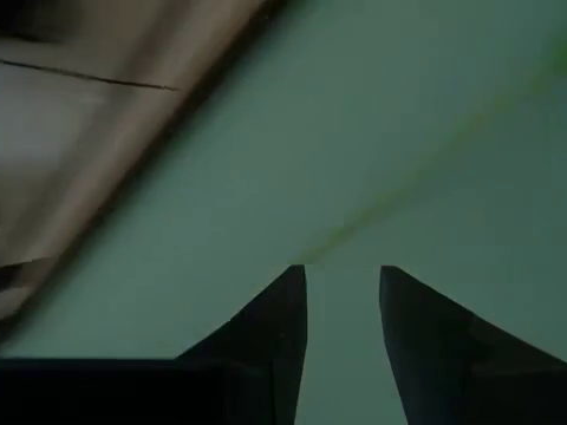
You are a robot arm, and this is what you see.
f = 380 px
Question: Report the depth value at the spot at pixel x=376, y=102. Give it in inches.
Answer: ~9.3 in

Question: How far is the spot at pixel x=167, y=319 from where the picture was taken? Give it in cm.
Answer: ~35.0 cm

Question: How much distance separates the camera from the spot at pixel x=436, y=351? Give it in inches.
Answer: ~2.6 in

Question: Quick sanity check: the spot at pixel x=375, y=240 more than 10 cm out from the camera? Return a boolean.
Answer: True

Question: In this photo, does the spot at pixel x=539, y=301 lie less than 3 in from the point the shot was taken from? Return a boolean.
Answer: False

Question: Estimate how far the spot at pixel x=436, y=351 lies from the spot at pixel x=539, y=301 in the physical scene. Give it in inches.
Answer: ~6.5 in

